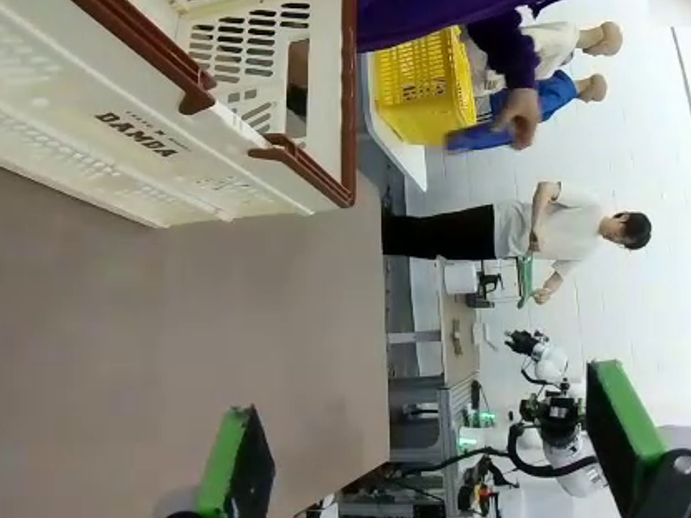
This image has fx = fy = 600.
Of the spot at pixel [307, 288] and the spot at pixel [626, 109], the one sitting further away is the spot at pixel [626, 109].
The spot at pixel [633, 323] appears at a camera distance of 3.07 metres.
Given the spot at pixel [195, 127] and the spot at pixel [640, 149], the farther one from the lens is the spot at pixel [640, 149].
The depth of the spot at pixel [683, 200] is 2.98 metres.
